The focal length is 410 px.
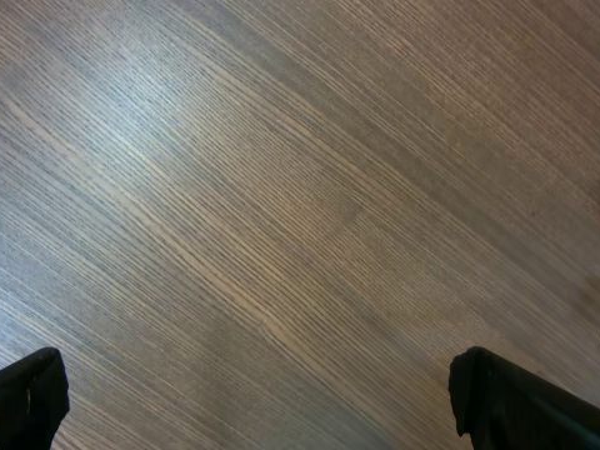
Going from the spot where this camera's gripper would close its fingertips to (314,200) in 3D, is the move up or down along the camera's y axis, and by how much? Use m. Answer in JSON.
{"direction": "up", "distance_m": 0.049}

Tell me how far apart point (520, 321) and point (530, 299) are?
0.016 meters

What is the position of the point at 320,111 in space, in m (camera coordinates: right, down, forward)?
(0.012, -0.070, 0.252)

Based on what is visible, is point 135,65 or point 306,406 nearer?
point 135,65

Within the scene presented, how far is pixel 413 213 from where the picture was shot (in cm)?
26.4

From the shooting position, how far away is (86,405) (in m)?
0.231

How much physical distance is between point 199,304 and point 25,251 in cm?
10.5

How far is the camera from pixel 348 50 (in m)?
0.254

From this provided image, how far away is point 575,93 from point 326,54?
169mm

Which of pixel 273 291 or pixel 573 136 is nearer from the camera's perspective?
pixel 273 291

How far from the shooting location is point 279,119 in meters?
0.247

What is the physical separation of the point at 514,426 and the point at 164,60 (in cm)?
23.9

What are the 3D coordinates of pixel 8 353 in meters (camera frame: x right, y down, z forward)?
(-0.171, 0.075, 0.222)

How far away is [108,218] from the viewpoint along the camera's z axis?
23.0 cm

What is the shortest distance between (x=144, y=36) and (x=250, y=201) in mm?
116

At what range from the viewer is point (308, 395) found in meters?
0.255

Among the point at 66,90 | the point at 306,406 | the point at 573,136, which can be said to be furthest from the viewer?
the point at 573,136

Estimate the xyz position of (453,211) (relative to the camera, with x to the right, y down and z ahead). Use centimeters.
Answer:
(9.7, -0.8, 26.9)

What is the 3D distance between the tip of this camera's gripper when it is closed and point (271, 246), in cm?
15.5

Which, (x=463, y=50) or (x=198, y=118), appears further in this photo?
(x=463, y=50)

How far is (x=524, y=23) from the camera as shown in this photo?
0.900ft

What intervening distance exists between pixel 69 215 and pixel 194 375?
12.1cm

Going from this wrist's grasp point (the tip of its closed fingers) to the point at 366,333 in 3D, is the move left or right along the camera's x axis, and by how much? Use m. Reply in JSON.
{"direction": "right", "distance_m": 0.050}

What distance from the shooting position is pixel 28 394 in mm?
76

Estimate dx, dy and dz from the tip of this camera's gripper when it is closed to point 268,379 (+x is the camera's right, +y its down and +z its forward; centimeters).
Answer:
(-1.1, 6.2, 15.5)

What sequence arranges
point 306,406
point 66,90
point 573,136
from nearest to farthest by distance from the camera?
point 66,90 < point 306,406 < point 573,136

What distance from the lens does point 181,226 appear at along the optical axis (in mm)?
238
